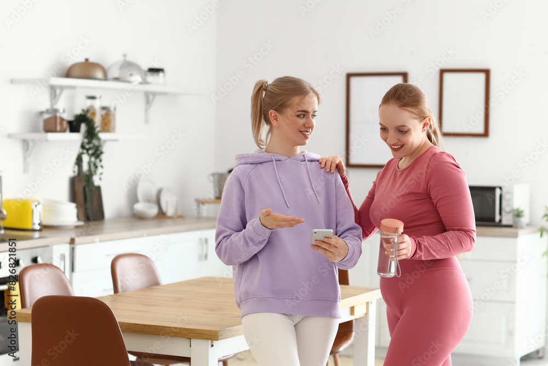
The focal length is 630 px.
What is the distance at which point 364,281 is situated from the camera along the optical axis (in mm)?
4301

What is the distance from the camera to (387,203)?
6.36 ft

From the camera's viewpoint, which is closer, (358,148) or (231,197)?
(231,197)

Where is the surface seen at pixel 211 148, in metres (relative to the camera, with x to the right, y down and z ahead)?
(-0.51, -0.28, 5.20)

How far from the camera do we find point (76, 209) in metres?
3.67

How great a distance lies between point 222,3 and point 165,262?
2.34m

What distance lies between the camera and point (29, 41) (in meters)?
3.64

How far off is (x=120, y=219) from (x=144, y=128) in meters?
0.71

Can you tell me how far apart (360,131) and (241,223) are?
122 inches

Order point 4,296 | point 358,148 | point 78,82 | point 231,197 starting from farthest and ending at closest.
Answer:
1. point 358,148
2. point 78,82
3. point 4,296
4. point 231,197

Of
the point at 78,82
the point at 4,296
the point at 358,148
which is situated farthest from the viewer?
the point at 358,148

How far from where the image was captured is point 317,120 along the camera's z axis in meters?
4.81

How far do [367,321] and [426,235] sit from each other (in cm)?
91

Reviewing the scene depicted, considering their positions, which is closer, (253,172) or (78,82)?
(253,172)

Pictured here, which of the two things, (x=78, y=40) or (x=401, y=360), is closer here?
(x=401, y=360)

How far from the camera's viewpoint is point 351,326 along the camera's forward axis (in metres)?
3.02

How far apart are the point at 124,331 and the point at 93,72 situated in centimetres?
219

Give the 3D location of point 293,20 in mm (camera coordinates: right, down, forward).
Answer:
(151, -1264, 4914)

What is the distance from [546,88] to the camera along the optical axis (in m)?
4.25

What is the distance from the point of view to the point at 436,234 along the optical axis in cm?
186

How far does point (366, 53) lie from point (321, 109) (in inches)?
20.8

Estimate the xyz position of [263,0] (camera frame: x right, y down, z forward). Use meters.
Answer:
(-0.08, -1.44, 5.00)

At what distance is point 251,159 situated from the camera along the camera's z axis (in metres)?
1.79
